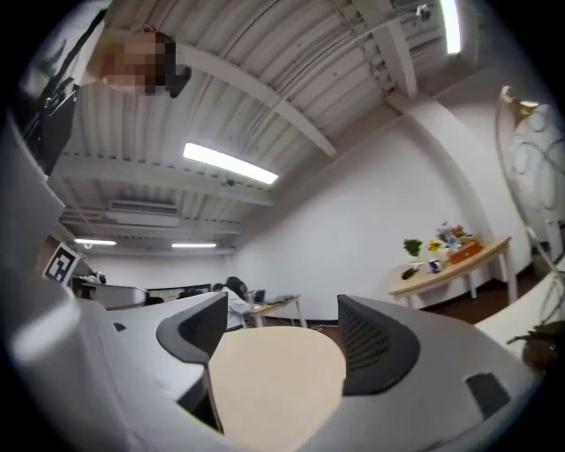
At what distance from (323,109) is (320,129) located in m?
0.359

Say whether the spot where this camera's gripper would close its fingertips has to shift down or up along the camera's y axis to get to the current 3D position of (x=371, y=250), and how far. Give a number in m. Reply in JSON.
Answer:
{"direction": "down", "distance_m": 0.281}

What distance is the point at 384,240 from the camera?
1619mm

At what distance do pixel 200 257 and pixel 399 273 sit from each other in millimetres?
5548

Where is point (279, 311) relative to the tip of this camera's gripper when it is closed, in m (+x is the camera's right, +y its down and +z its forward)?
(-0.108, 2.010, 2.860)

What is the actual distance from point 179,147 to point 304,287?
322.3 centimetres

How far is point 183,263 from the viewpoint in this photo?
396.0cm

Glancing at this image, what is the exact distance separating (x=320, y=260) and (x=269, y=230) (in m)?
1.536

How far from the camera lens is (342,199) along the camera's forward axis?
82.34 inches

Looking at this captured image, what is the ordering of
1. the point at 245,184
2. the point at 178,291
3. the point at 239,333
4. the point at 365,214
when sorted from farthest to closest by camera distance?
the point at 178,291 > the point at 245,184 > the point at 365,214 > the point at 239,333

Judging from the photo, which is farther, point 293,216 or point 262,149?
point 293,216

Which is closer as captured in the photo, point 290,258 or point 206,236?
point 290,258

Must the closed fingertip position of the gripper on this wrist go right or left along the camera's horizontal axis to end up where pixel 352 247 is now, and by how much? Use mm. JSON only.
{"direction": "right", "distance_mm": 1078}

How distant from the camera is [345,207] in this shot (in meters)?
2.044

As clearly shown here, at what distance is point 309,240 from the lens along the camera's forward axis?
2500 millimetres

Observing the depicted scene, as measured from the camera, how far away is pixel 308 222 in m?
2.538

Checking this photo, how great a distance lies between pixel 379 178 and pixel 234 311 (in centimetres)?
268.1

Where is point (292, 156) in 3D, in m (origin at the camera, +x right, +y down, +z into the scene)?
(0.162, -1.341, 2.340)

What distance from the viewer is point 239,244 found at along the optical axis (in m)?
4.397

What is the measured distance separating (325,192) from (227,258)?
14.634 feet

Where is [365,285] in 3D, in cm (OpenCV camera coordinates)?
(123.7, 87.9, 173.6)

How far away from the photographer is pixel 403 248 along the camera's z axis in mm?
1435

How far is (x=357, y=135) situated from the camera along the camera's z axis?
1.810m

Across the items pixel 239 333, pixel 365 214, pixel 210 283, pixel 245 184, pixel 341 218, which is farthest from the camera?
pixel 210 283

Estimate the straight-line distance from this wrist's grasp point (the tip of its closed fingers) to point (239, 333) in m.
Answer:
1.026

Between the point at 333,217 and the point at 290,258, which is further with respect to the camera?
the point at 290,258

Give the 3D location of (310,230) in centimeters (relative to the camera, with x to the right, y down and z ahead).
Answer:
(50.0, 6.4, 250.3)
